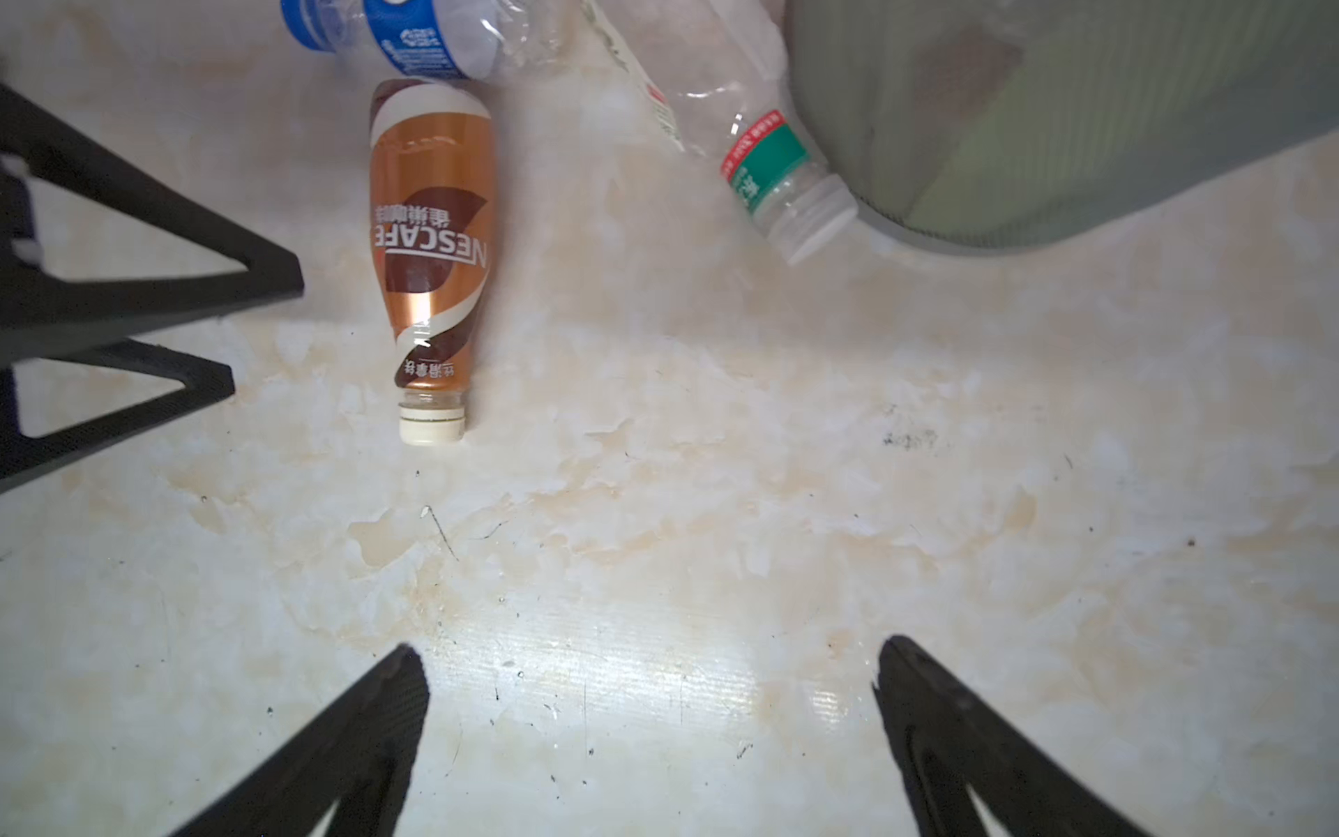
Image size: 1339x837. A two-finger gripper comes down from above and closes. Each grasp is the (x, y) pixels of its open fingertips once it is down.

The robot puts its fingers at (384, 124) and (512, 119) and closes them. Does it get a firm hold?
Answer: No

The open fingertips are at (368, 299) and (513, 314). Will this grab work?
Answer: Yes

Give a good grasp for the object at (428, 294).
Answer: [[370, 274], [520, 265]]

